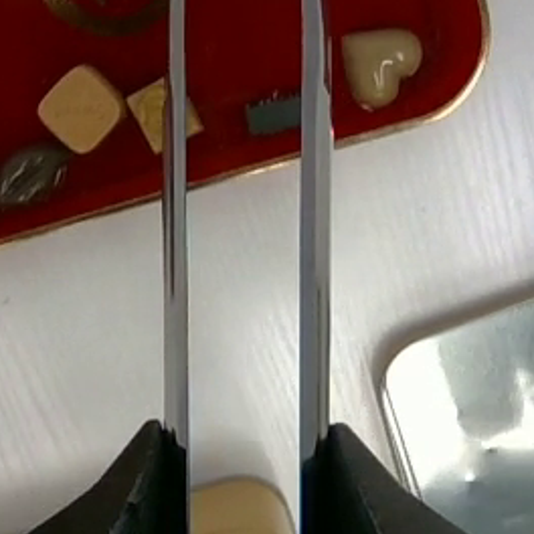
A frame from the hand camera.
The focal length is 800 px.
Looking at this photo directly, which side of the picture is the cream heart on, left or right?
right
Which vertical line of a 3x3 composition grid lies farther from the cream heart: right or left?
left
